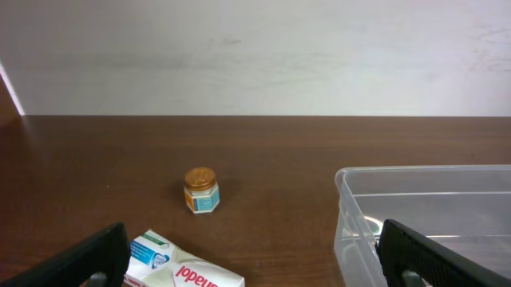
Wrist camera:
Q1. My hand camera: how far up or down to the white toothpaste box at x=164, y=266 from my aim in cm?
A1. 13.6 centimeters down.

Q2. Which way should I jog the tool to line it up with the white toothpaste box, left or right?
A2. Left.

Q3. distance gripper fingertips→the container at x=448, y=200 in cm?
A3. 29.3 centimeters.

Q4. What's the distance between the gripper's fingertips and the jar in cm?
A4. 24.0 centimeters.

Q5. camera to the white toothpaste box distance pls
Report lengths in cm.
A5. 24.0 centimeters.

